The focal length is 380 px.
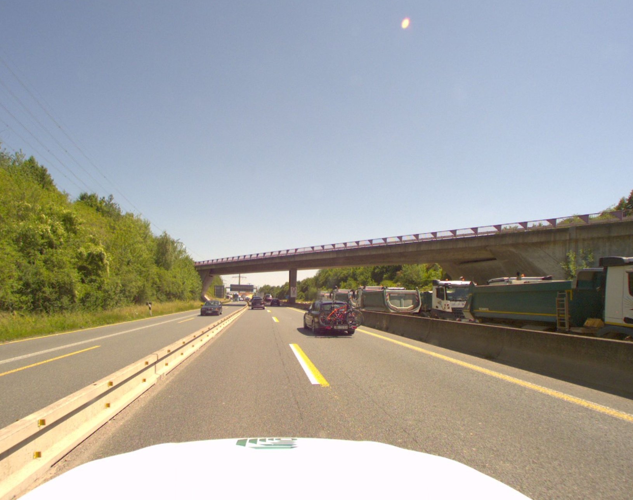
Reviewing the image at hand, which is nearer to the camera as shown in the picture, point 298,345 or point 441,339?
point 298,345

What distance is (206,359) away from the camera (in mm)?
8926

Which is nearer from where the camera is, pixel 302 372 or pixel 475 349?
pixel 302 372

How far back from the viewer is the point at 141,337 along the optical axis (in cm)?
1390

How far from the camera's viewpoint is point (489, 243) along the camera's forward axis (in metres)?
45.0

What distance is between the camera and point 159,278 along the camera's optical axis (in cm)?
4592

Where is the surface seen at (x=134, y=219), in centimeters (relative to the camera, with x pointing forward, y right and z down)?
(4268, -2167, -365)

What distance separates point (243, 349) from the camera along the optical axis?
1053cm

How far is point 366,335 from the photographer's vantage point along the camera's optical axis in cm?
1517

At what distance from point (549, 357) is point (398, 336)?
7.06 meters

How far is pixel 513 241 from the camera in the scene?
43.4 meters

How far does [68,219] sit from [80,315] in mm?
7717

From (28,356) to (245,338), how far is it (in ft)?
23.0

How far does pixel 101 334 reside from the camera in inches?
591

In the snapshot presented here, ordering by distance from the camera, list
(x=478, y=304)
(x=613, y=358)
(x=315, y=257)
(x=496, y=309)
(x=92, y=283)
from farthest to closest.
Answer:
1. (x=315, y=257)
2. (x=92, y=283)
3. (x=478, y=304)
4. (x=496, y=309)
5. (x=613, y=358)

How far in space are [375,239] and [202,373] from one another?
50268 mm

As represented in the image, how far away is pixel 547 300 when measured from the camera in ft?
43.7

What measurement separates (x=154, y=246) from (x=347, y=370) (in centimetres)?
5415

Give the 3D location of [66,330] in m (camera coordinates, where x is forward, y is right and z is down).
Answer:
(17.17, -12.73, 3.96)

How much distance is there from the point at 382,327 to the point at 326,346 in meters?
7.33

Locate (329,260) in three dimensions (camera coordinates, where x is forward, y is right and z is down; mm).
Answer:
(66922, 1823, 1918)

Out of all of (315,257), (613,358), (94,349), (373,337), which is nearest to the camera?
(613,358)

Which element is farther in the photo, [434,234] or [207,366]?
[434,234]
